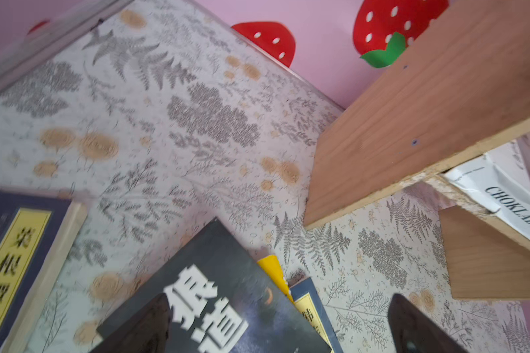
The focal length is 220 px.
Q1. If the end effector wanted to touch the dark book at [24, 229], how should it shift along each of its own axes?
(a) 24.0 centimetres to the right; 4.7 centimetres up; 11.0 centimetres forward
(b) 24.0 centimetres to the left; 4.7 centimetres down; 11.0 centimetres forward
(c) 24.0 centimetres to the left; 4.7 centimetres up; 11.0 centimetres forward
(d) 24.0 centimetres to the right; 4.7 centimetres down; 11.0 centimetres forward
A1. b

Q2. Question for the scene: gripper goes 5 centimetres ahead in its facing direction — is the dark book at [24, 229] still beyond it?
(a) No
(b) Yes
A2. b

